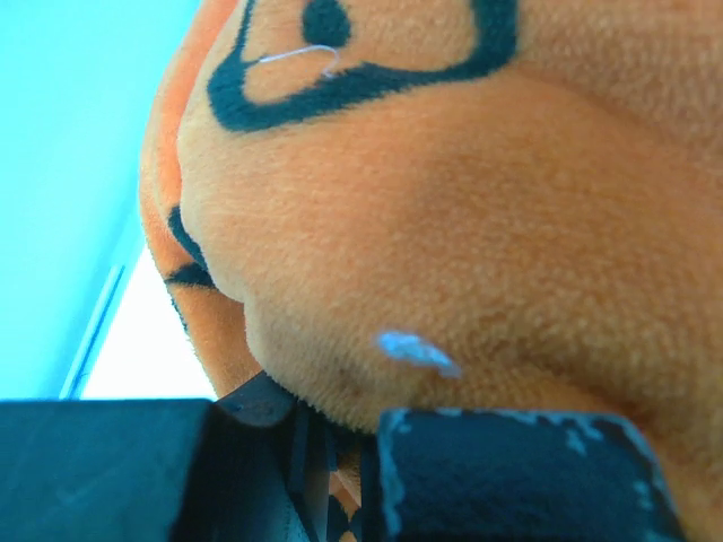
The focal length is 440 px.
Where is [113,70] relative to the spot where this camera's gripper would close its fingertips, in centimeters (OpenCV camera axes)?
(-18.3, -17.1, 17.8)

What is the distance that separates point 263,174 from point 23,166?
325 millimetres

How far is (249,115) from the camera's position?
8.3 centimetres

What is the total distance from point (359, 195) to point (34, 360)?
1.440 feet

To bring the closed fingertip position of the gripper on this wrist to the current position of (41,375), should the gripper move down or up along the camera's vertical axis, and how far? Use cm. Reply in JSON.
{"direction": "down", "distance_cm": 7.6}

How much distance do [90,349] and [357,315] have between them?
0.44 m

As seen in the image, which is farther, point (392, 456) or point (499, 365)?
point (499, 365)

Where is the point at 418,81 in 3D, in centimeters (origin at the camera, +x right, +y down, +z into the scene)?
(0.9, -3.2, 7.3)

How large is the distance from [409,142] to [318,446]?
50 millimetres

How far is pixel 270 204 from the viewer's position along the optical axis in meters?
0.07

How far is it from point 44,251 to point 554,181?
402 mm

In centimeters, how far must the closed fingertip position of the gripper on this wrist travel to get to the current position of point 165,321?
27.4

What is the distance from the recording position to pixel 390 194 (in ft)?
0.22

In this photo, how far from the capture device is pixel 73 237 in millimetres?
364

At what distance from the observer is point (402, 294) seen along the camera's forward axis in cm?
6.4

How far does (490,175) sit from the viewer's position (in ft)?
0.21

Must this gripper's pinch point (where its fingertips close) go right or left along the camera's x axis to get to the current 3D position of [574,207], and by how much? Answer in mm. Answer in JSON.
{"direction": "right", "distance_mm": 34}

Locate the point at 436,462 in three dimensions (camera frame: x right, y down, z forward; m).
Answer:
(0.005, 0.013, 0.030)

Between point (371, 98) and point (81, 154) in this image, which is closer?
point (371, 98)

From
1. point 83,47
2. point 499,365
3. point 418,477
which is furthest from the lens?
point 83,47

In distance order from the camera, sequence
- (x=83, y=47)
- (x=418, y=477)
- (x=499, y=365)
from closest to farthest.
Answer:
(x=418, y=477) < (x=499, y=365) < (x=83, y=47)

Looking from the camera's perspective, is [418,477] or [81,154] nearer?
[418,477]

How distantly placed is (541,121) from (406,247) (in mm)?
28

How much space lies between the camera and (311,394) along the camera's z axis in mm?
75

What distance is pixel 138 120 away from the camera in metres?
0.36

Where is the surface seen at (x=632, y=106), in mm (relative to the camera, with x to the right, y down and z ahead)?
(39, -24, 62)

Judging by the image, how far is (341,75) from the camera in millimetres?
78
